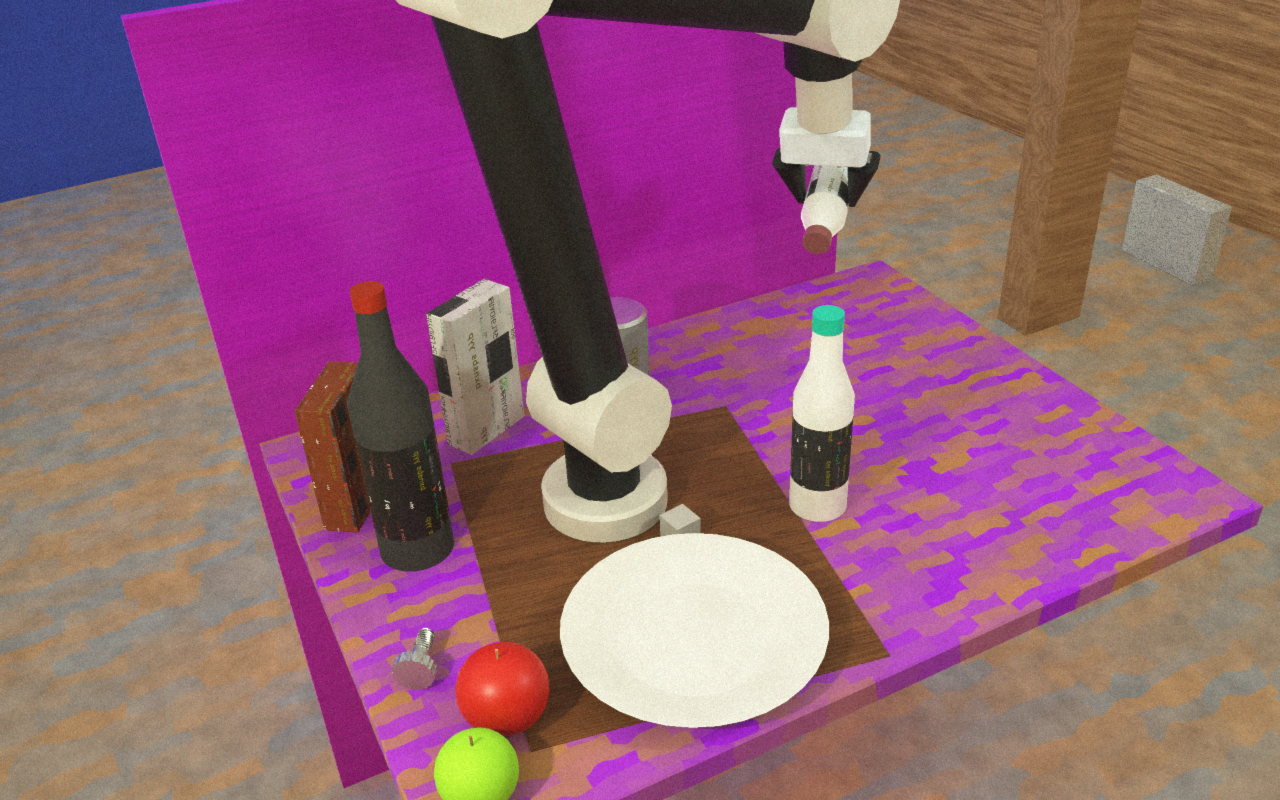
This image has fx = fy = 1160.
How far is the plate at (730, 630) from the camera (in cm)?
104.7
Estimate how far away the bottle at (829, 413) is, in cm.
112.1
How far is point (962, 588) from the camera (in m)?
1.111
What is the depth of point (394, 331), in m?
1.508
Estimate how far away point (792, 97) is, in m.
1.617
